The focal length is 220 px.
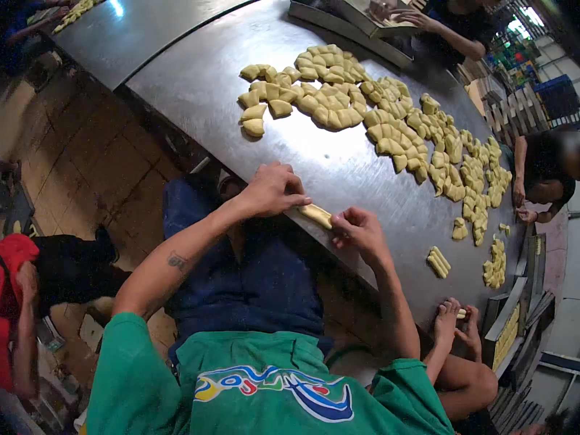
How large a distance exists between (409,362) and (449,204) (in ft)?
1.513

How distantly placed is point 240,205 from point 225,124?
7.36 inches

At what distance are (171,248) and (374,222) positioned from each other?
0.331 metres

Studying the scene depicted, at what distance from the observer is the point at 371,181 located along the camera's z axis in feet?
1.529

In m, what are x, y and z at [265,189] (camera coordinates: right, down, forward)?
(-0.037, -0.044, 0.339)

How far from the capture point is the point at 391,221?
471 millimetres

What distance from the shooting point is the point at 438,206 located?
0.514 metres

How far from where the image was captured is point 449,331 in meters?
0.434

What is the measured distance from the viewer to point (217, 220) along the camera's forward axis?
306 mm

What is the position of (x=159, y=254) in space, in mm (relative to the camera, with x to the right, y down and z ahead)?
(-175, 48, 260)

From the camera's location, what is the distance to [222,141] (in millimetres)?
392

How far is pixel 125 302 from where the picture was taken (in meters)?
0.221

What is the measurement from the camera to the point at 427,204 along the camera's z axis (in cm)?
50.5

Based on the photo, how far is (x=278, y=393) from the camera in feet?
0.776

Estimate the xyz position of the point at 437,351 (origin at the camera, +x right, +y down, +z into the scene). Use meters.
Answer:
(0.382, 0.338, 0.401)

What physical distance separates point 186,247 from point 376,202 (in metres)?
0.386
